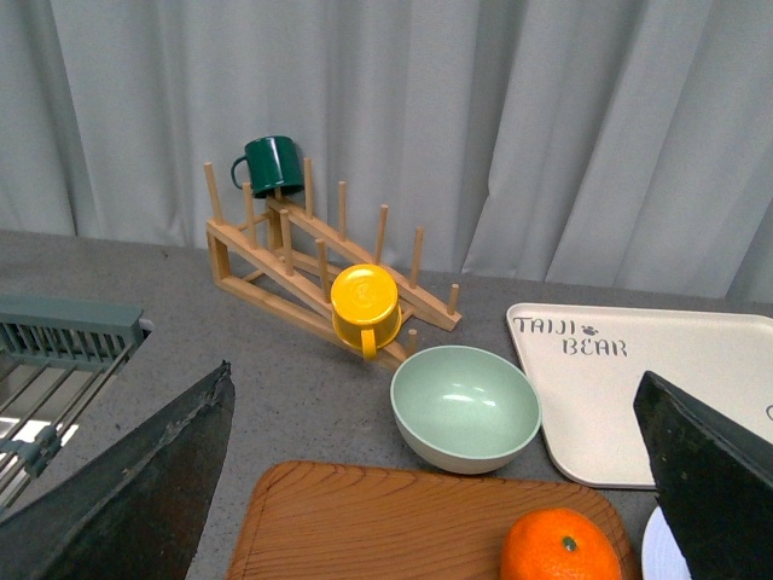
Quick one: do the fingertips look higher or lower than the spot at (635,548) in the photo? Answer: Higher
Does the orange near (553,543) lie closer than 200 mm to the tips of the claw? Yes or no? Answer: No
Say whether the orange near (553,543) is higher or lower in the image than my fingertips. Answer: Lower
